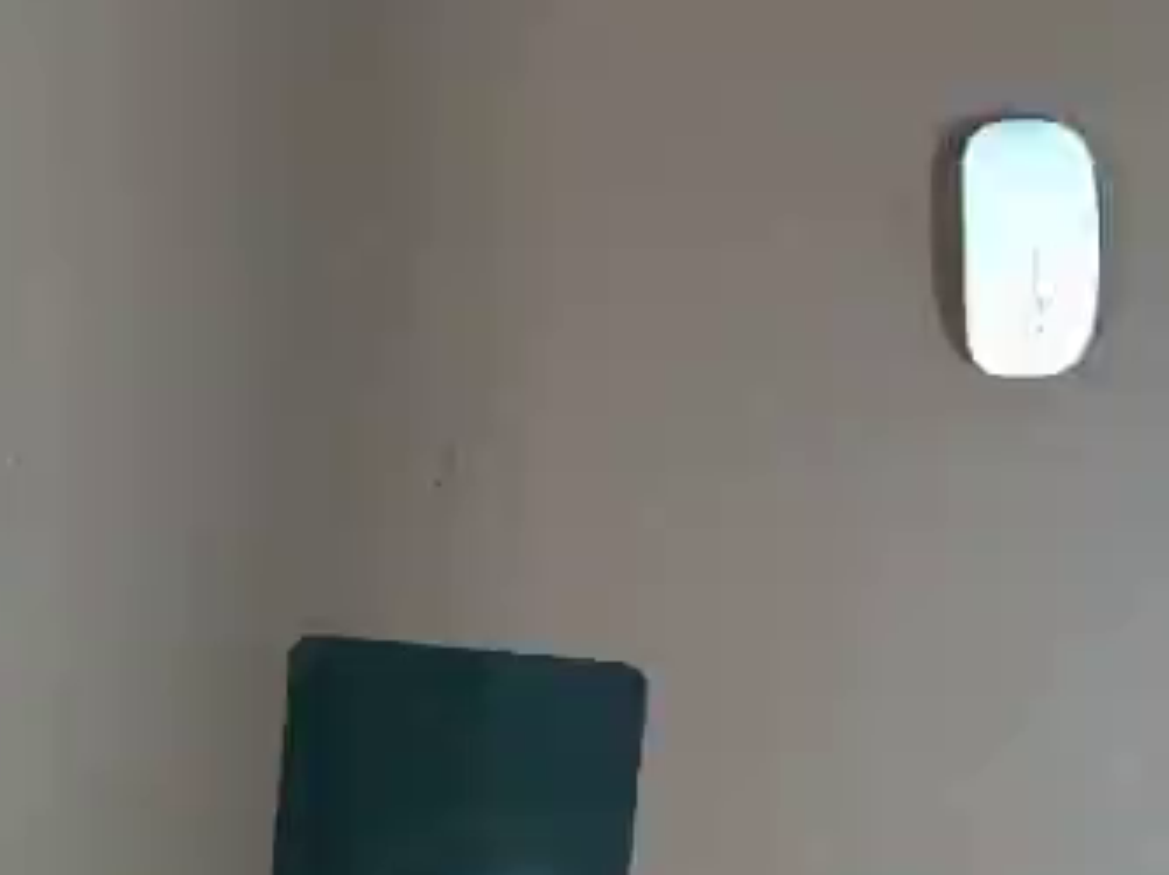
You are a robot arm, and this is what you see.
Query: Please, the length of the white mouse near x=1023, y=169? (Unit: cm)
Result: 11.2 centimetres end to end.
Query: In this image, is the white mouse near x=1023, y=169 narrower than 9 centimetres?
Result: Yep
